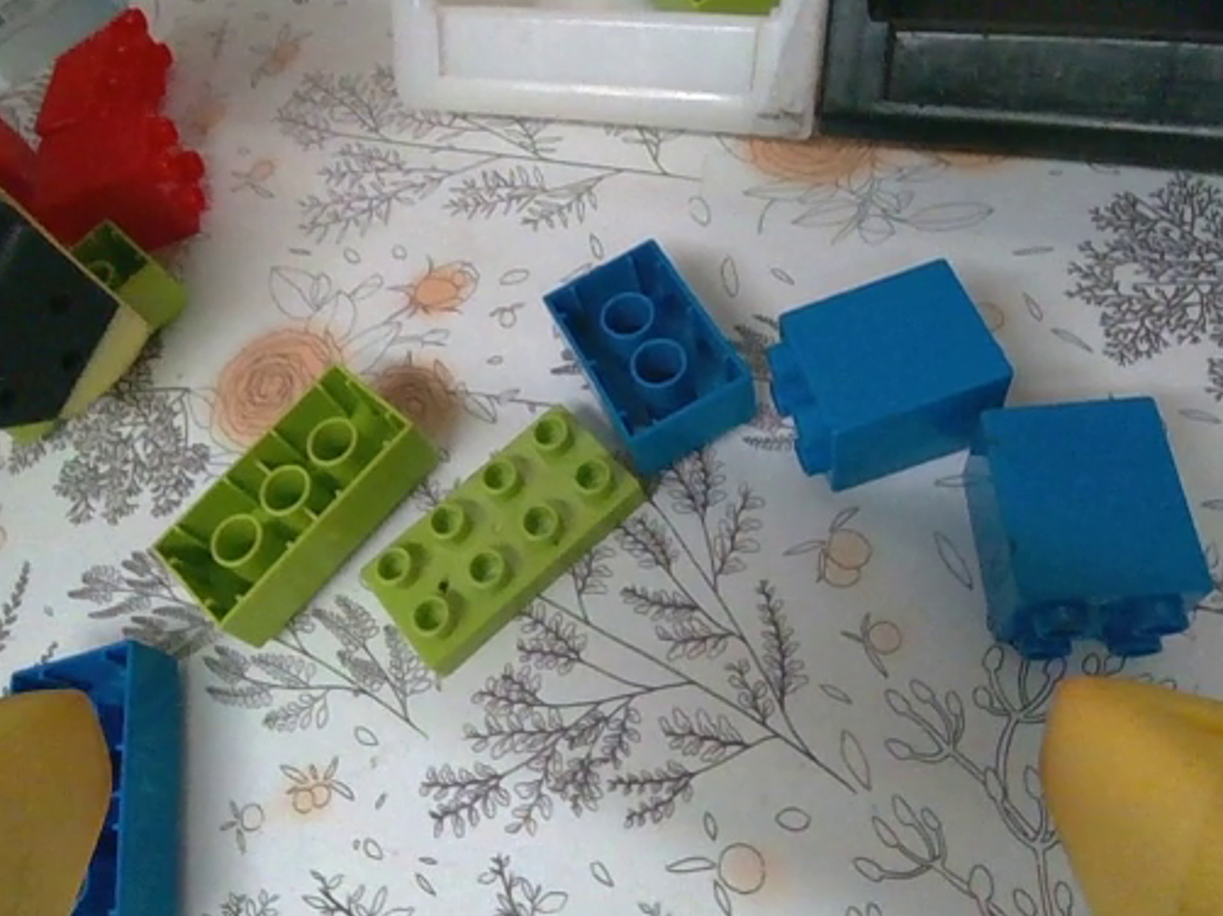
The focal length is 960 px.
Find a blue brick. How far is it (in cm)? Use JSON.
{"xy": [888, 366], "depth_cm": 19.7}
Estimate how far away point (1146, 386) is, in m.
0.214
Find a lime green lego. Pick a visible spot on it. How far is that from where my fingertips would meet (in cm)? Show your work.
Where the fingertips would meet: pixel (574, 734), depth ~ 9.3 cm
Lime green lego: pixel (461, 573), depth ~ 22.0 cm
Ahead = object depth - fingertip depth = 22.0 - 9.3 = 12.7 cm
Right of the fingertips ~ -2.5 cm
Down from the fingertips ~ 1.1 cm
Distance = sqrt(ahead**2 + right**2 + down**2) = sqrt(12.7**2 + (-2.5)**2 + 1.1**2) = 13.0 cm
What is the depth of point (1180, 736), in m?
0.076
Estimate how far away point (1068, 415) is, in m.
0.183
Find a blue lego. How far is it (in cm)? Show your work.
Location: (666, 373)
Edges: (607, 264), (705, 443)
Size in pixels = sqrt((705 - 607)**2 + (443 - 264)**2) = 204 px
Physical size ~ 5.1 cm
Distance = focal length * physical size / size in pixels = 960 * 5.1 / 204 = 24.0 cm
